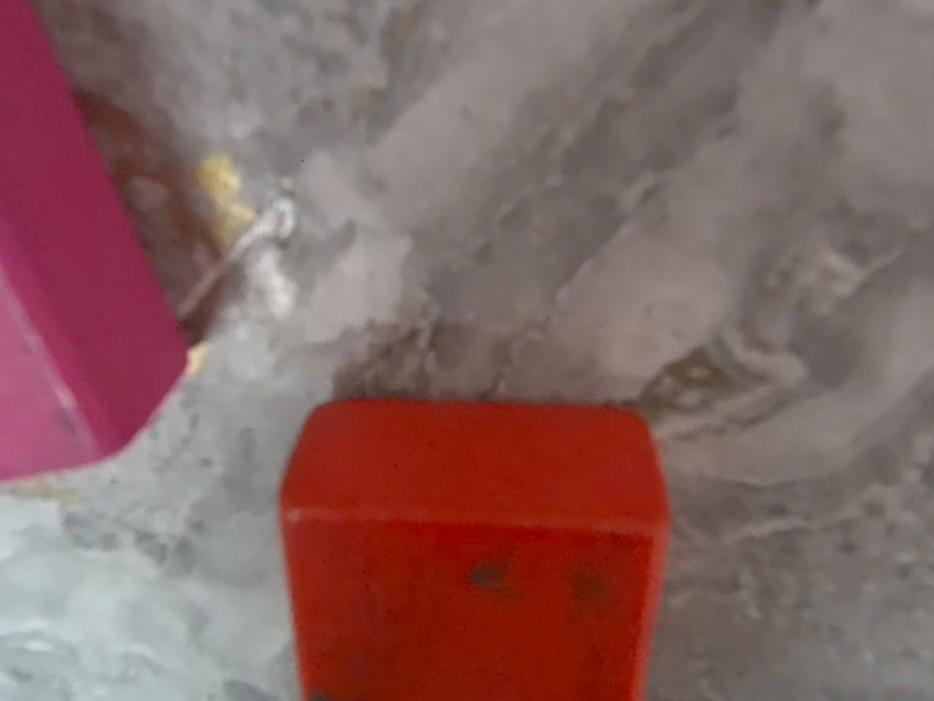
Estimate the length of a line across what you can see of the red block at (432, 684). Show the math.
Actual span ≈ 2.8 cm
Edge pixels: (302, 681), (641, 689)
Span in pixels = √((641 − 302)² + (689 − 681)²) = 339 px
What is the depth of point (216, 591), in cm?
8.4
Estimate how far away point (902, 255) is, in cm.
6.0
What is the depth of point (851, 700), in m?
0.083
